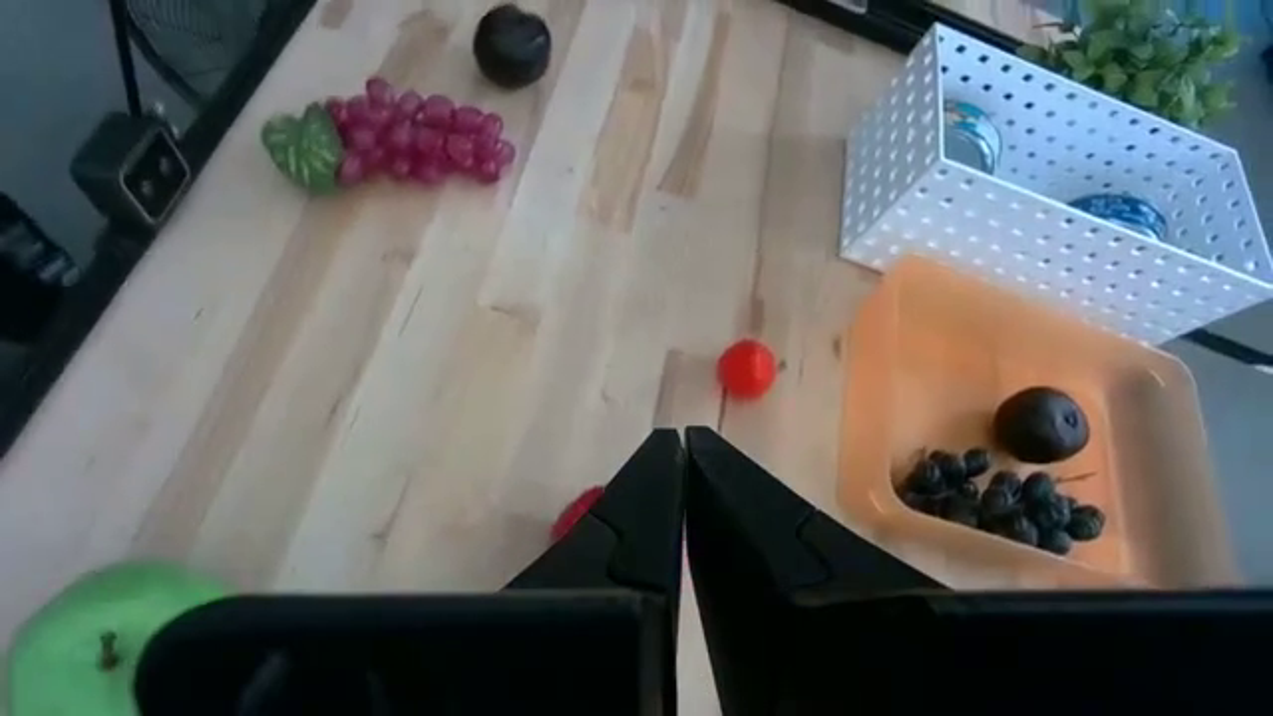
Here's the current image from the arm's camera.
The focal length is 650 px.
**Someone mistakenly called the bigger of these two the smaller one. Which did they call smaller, the red tomato @ (x=748, y=364) or the orange tray @ (x=957, y=345)?**
the orange tray

**With the red tomato @ (x=748, y=364) in the right hand and the orange tray @ (x=957, y=345) in the left, each pinched across its width, which hand has the larger gap between its fingers, left arm or right arm?**
left arm

